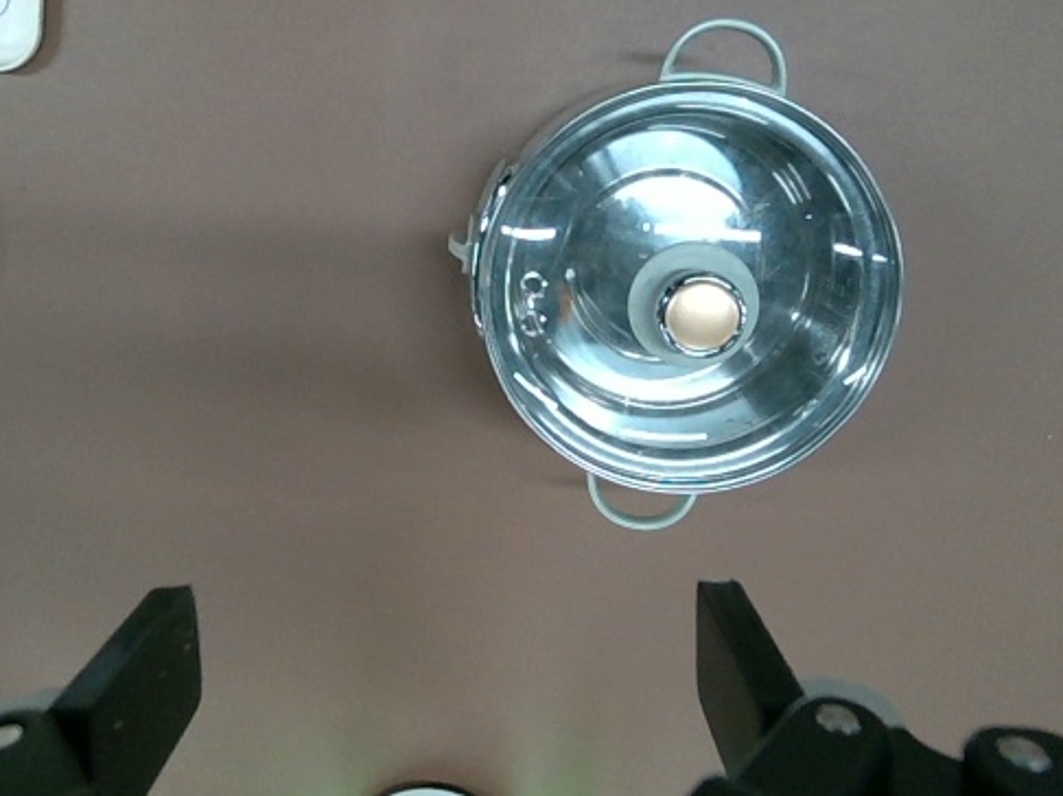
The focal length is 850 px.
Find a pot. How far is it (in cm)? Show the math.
Position in the image: (681, 263)
Edge pixels: (512, 401), (863, 166)
Span in pixels = sqrt((863 - 512)**2 + (401 - 166)**2) = 422 px
True span ~ 23.9 cm
Depth = focal length * true span / span in pixels = 850 * 23.9 / 422 = 48.1 cm
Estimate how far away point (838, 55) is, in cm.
57.8
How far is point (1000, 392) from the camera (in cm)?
61.5
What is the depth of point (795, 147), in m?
0.48
